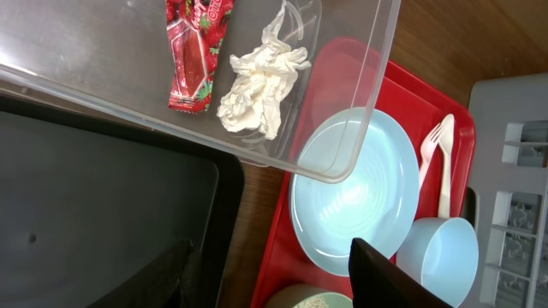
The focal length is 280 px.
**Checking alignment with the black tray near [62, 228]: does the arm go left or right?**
left

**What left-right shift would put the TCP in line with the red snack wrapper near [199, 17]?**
6 centimeters left

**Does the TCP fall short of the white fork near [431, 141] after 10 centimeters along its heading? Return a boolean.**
true

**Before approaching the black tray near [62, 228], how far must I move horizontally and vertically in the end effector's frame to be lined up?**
15 centimeters left and 6 centimeters down

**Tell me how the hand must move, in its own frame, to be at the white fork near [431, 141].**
21 centimeters right, 8 centimeters down and 27 centimeters forward

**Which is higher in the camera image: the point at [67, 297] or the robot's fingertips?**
the robot's fingertips

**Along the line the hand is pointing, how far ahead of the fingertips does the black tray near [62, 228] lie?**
about 8 centimeters

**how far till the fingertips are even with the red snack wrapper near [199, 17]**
about 18 centimeters

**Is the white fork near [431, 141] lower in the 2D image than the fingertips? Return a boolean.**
false

